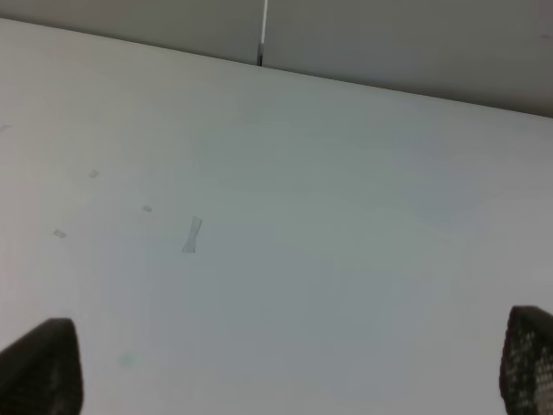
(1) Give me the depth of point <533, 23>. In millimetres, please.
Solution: That's 568mm.
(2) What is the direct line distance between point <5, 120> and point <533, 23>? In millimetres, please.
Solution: That's roughly 518mm.
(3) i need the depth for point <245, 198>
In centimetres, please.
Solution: Roughly 46.3cm.
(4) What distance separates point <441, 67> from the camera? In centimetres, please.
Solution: I'd say 61.8cm.
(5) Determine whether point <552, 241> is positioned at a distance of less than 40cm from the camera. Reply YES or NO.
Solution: NO
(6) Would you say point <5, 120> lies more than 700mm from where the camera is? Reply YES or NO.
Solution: NO
